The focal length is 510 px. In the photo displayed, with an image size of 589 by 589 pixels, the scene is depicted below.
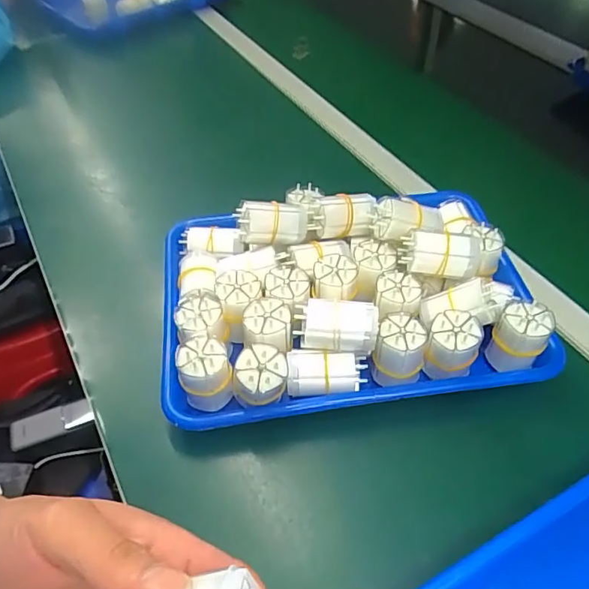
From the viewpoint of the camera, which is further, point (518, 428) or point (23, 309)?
point (23, 309)

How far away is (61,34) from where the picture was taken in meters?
0.973

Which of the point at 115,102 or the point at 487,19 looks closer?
the point at 115,102

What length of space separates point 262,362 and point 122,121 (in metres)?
0.871

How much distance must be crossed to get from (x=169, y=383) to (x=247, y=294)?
0.096 metres

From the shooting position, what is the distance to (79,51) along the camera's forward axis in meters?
0.956

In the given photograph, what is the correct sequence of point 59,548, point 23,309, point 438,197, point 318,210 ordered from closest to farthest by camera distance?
1. point 59,548
2. point 318,210
3. point 438,197
4. point 23,309

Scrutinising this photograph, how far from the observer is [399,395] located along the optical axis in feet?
1.302

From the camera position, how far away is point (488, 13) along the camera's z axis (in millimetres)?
1187

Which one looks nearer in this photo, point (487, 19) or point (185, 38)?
point (185, 38)

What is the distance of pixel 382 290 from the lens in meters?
0.434

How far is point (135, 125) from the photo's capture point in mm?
1069

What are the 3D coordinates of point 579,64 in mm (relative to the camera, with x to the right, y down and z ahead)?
(434, -349, 794)

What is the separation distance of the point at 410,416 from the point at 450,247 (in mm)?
145

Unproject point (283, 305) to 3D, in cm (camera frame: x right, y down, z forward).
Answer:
(-0.9, 1.0, 41.8)

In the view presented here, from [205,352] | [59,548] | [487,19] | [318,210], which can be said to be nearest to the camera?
[59,548]

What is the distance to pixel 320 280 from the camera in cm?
44.1

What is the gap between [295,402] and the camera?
1.298 feet

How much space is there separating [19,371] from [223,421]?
0.628 m

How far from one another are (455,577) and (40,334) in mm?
741

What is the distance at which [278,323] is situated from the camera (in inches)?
15.99

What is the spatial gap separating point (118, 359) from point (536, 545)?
1501 mm

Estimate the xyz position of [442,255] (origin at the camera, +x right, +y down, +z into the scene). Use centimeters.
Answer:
(12.5, -3.3, 43.4)
